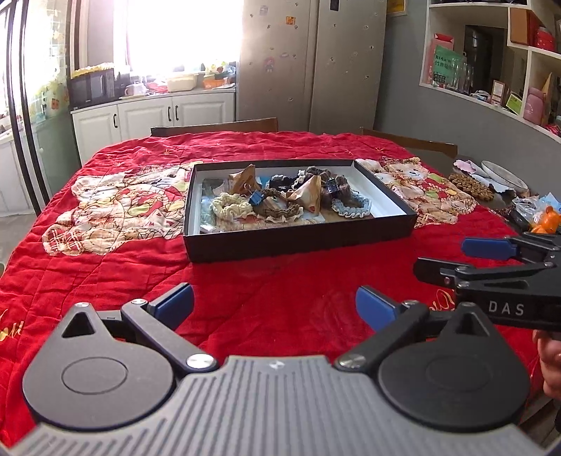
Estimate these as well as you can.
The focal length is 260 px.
In this picture, how far from the camera is pixel (135,249)? Report lengths in cm.
31.2

farther from camera: pixel (440,61) than pixel (260,111)? Yes or no?
no

Camera-to-pixel (193,55) range? Report lengths in cm.
184.9

pixel (402,37) further than 300 cm from cam
Yes or no?
no

Looking at this photo, what's the depth of pixel (108,192)? Report lengths in cm.
43.5

Where along the depth axis is pixel (258,187), counting from the camera? Report lengths in cm.
44.1

Distance from pixel (260,111) to pixel (402,37)? Report lengths in cm.
107.2

